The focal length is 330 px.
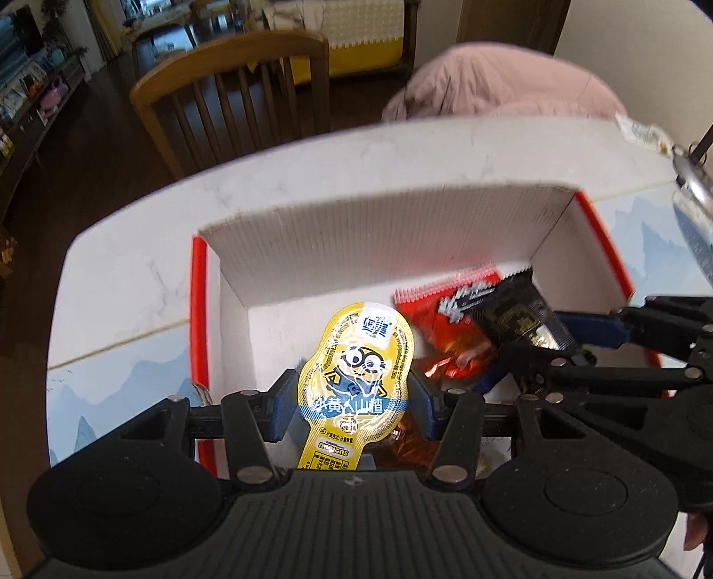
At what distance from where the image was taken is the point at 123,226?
0.324 meters

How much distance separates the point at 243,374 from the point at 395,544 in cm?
19.6

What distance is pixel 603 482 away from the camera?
0.149 ft

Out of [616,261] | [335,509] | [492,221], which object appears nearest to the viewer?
[335,509]

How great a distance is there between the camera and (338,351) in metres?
0.155

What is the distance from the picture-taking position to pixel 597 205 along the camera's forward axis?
34.0 cm

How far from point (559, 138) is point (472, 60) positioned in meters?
0.252

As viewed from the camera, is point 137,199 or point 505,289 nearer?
point 505,289

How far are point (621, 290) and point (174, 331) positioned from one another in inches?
14.13

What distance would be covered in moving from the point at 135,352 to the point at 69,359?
9.8 cm

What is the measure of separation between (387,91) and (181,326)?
6.007ft

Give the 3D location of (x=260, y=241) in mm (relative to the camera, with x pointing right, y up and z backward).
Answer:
(-59, 36, -205)

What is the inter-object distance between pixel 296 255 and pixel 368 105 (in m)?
1.646

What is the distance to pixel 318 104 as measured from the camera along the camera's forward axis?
69.2 cm

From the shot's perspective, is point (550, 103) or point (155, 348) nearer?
point (155, 348)

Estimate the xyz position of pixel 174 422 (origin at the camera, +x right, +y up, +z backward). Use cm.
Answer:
(-4.9, -3.5, -7.8)

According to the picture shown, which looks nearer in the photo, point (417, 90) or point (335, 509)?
point (335, 509)

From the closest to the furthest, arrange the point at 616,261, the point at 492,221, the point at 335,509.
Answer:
the point at 335,509
the point at 616,261
the point at 492,221

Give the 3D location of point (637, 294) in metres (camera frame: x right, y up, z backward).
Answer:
(0.331, 0.003, -0.283)

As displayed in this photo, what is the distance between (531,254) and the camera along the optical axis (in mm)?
285

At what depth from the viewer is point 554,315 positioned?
0.161 m

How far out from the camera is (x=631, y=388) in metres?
0.085

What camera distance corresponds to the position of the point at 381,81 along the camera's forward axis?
1.666 metres
